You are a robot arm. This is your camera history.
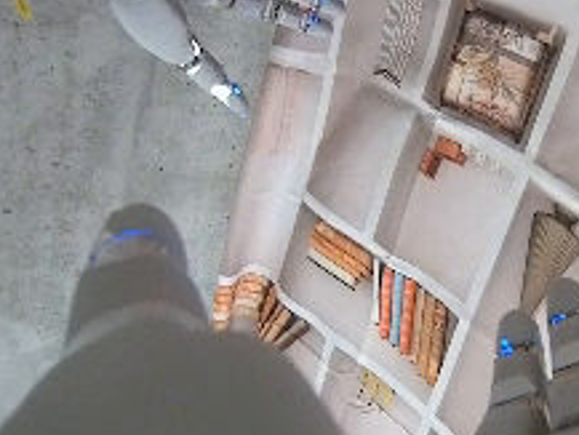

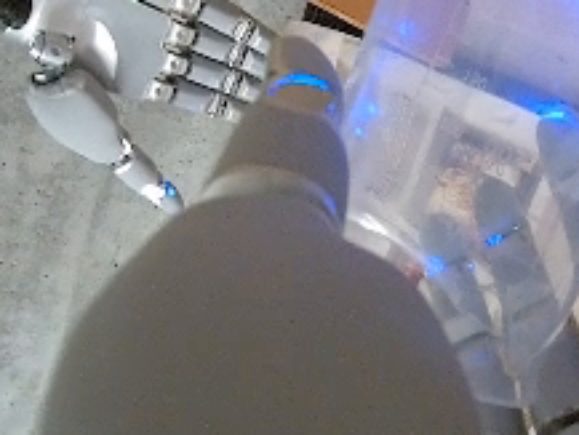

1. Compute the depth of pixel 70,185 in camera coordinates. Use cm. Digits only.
96.1
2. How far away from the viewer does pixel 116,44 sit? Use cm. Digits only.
40.2
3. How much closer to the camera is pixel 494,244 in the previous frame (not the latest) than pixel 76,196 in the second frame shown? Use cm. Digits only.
24.9
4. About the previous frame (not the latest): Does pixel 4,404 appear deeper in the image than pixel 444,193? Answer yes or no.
Yes
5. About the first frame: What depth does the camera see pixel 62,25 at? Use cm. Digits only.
93.7
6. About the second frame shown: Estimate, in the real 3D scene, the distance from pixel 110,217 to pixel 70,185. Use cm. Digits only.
8.2
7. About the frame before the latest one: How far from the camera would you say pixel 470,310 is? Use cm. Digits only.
75.3
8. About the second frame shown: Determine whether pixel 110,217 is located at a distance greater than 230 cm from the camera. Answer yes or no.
No
